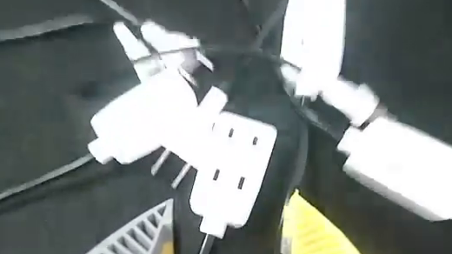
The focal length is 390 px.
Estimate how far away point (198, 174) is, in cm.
18.1
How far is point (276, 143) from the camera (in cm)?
20.0
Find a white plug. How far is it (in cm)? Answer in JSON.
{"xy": [407, 165], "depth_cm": 17.4}
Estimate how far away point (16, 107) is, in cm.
21.3
